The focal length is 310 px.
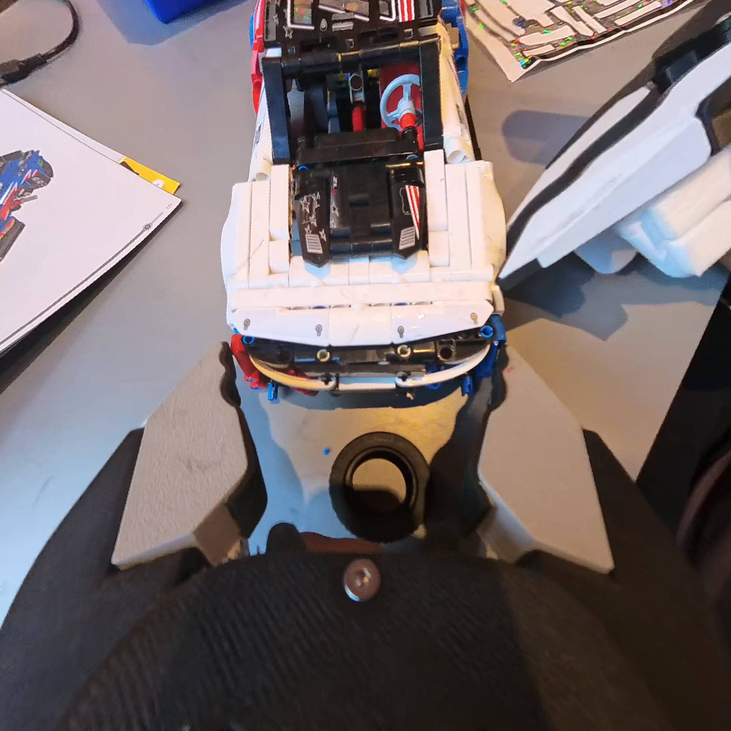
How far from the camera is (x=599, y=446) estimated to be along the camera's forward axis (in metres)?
0.078

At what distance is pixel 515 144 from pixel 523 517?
22.4 centimetres

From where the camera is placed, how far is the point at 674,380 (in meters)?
0.149

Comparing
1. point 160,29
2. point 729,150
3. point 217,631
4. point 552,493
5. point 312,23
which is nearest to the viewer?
point 217,631

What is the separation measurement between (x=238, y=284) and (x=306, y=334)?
0.036m

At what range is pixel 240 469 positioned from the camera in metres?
0.072

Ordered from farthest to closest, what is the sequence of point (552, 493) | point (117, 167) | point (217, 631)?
point (117, 167)
point (552, 493)
point (217, 631)

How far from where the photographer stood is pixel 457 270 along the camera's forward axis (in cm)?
11.9

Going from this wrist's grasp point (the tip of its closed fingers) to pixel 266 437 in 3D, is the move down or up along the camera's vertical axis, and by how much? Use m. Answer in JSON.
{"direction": "down", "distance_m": 0.051}

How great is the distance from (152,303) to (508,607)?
211 millimetres

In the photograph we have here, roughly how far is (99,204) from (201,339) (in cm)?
12.6

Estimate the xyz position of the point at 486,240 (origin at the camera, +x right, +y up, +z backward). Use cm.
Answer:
(4.8, 4.9, -12.0)

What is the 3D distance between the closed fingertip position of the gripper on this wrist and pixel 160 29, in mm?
321

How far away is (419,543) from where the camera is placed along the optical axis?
0.450ft

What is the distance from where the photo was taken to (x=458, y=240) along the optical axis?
0.121 meters

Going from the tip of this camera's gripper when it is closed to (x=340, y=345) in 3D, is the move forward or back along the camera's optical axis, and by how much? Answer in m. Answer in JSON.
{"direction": "back", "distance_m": 0.033}

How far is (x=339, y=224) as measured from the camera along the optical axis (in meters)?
0.119

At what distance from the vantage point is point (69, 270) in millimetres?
184

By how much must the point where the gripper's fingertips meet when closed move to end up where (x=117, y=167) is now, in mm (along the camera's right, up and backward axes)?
(-169, 120, -57)

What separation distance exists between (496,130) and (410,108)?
0.316 ft

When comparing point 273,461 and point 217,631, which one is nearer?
point 217,631

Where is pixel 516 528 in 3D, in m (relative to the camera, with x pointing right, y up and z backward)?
(0.030, -0.033, -0.061)

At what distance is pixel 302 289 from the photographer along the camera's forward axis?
122 millimetres

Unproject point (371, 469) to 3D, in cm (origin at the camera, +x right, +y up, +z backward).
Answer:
(0.3, -5.0, -14.7)

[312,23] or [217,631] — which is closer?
[217,631]

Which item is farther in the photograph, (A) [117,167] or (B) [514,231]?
(A) [117,167]

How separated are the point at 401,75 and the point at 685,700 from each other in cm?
20.0
